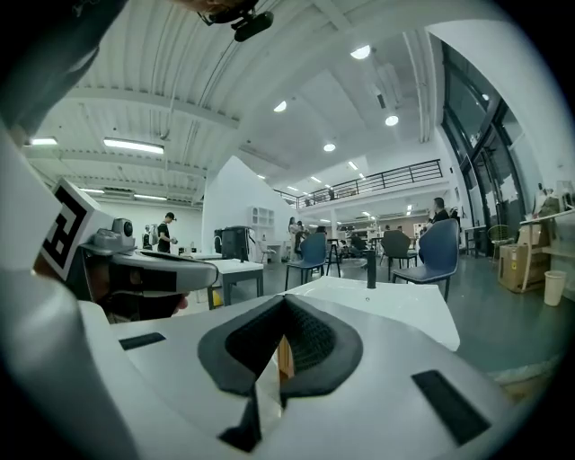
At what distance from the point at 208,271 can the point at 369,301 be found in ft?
2.042

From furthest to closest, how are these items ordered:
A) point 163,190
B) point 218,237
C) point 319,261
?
point 163,190
point 218,237
point 319,261

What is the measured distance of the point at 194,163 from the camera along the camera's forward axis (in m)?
2.777

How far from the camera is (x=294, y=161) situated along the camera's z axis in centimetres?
701.1

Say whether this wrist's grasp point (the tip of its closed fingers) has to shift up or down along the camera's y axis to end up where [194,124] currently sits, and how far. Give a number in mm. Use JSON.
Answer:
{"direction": "up", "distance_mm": 1760}

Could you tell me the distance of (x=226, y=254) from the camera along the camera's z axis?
2715 mm

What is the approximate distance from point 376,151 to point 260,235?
597.0cm

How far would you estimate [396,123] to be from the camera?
352.1 cm

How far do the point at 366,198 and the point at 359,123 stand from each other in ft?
10.157

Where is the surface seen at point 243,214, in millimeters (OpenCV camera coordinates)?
(-1289, -367, 3930)

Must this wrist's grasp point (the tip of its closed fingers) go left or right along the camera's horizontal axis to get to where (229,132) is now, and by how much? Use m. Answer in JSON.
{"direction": "left", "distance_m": 0.943}

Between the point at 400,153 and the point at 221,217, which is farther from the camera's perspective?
the point at 400,153

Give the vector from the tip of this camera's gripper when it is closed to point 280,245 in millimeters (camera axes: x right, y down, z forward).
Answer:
(-195, 639, 4762)

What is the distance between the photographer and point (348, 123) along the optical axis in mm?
4397

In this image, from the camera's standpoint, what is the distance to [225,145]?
212.7 cm

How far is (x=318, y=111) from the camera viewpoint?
157.31 inches

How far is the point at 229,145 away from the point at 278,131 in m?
3.983

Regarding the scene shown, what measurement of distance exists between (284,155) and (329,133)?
2.518 m

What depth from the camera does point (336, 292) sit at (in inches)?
23.55

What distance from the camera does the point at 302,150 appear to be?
20.328 feet

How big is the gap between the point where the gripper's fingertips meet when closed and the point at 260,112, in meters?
2.107

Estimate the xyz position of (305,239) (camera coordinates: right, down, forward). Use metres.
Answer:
(0.285, 0.187, 1.956)

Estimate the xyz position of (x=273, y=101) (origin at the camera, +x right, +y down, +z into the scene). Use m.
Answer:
(-0.156, -1.533, 1.319)

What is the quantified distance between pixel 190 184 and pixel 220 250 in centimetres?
277.6

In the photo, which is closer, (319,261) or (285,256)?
(319,261)

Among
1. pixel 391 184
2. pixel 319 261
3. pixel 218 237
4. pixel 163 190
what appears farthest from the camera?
pixel 391 184

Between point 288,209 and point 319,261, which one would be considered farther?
point 288,209
